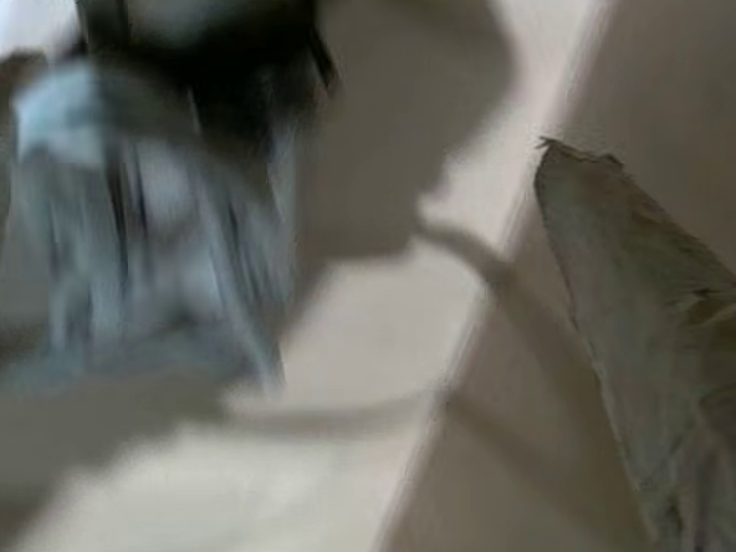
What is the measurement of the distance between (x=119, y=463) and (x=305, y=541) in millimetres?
74

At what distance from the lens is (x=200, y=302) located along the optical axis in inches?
6.90

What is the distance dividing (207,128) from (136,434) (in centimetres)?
10.5

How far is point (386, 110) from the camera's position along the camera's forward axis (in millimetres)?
194

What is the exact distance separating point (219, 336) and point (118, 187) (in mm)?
44

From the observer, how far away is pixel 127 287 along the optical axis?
0.17m

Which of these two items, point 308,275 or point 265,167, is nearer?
point 265,167

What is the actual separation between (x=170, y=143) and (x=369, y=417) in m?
0.12

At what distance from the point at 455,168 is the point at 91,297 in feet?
0.32

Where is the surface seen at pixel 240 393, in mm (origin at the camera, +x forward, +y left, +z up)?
(228, 36, -33)

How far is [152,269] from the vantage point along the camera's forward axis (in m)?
0.17

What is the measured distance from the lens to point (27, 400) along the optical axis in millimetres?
205

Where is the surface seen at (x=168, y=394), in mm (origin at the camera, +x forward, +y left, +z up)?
(219, 55, -33)

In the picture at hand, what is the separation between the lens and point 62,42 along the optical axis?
157 mm

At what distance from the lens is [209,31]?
0.483 feet

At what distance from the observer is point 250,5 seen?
0.15 metres

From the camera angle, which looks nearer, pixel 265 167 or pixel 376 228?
pixel 265 167

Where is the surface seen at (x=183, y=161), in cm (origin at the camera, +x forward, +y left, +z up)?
(15.5, 3.6, 2.3)

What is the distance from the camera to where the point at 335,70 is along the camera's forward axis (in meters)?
0.18

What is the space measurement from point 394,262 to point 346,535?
0.11 meters
